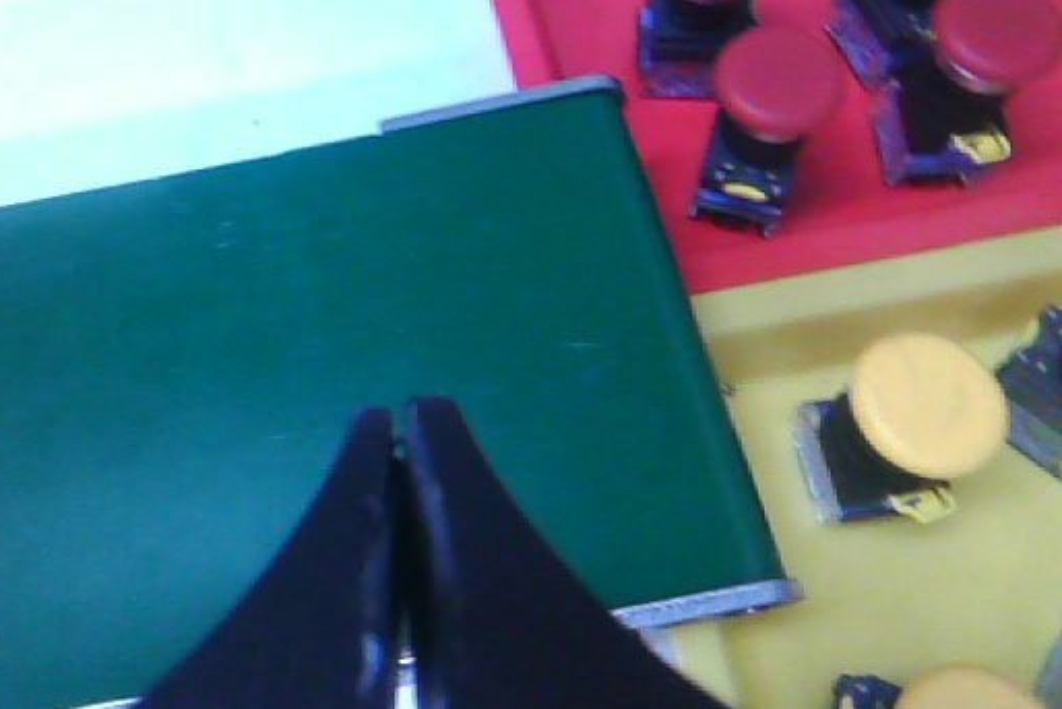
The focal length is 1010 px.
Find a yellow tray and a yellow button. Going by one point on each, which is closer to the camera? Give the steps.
Yellow tray: at (908, 600), depth ≈ 31.1 cm
Yellow button: at (926, 406), depth ≈ 26.4 cm
Comparison: 26.4 < 31.1
Closer to the camera: yellow button
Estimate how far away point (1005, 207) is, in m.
0.33
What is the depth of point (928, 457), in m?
0.26
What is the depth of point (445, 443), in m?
0.10
